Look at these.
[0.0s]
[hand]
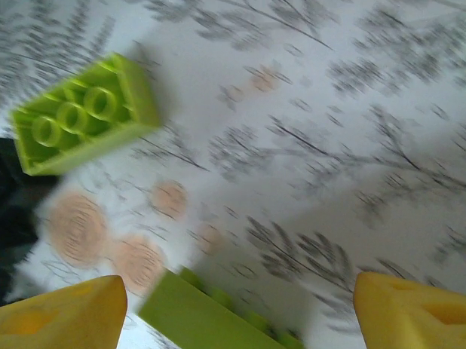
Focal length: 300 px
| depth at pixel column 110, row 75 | 128 millimetres |
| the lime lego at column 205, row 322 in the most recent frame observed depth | 113 millimetres |
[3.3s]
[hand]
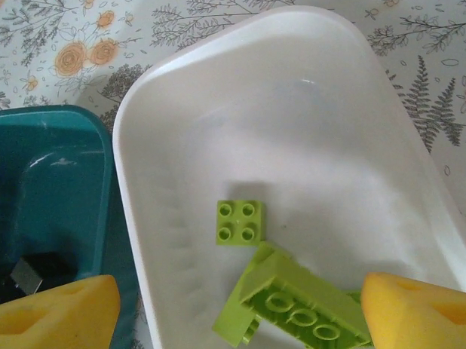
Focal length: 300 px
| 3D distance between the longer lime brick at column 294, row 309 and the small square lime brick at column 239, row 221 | 69 millimetres |
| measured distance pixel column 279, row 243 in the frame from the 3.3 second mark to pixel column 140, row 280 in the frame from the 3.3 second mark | 97 millimetres |
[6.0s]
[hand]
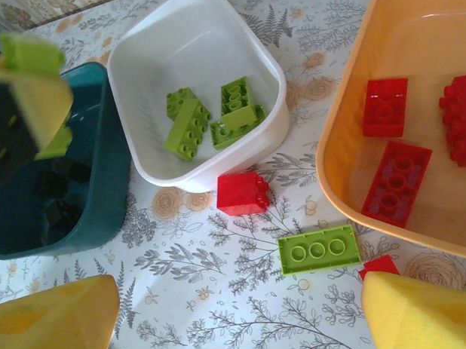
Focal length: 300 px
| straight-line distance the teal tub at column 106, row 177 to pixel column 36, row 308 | 269 millimetres |
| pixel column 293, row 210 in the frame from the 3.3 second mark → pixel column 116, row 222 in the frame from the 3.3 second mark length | 121 millimetres |
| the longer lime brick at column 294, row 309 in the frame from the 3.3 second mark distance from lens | 150 millimetres |
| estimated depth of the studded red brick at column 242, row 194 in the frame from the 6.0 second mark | 267 millimetres |
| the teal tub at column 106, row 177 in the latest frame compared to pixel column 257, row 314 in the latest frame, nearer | pixel column 257, row 314 in the latest frame |
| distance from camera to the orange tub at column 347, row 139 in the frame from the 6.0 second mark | 251 millimetres |
